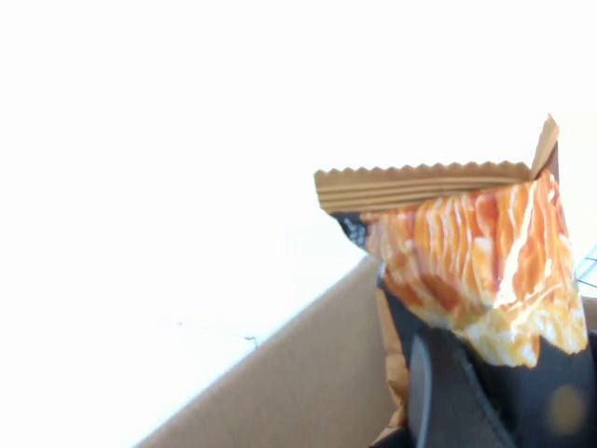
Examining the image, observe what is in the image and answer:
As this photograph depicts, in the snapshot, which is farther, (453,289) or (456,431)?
(453,289)

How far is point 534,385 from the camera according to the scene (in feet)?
0.322

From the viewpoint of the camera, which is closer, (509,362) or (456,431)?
(456,431)

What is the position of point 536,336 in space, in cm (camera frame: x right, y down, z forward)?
(4.2, 1.8, 9.9)

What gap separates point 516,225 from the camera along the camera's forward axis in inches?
3.95

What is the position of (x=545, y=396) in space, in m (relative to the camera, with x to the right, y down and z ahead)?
(0.043, 0.028, 0.098)

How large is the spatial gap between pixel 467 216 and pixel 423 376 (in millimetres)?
30

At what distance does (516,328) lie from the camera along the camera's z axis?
9.8cm

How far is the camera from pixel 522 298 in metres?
0.099

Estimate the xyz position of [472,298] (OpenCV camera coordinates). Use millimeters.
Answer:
(31, 12, 101)

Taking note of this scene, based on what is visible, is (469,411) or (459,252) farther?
(459,252)

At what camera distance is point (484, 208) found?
0.333 ft

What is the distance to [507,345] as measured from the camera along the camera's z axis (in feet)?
0.321

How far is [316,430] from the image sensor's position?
0.345 metres

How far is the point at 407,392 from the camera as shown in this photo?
11.6cm

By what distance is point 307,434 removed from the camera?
0.340m

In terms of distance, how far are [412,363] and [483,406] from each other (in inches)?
1.09

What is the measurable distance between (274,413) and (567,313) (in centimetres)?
24.6

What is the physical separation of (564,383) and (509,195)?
1.35 inches

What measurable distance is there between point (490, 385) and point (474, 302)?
1.5 centimetres
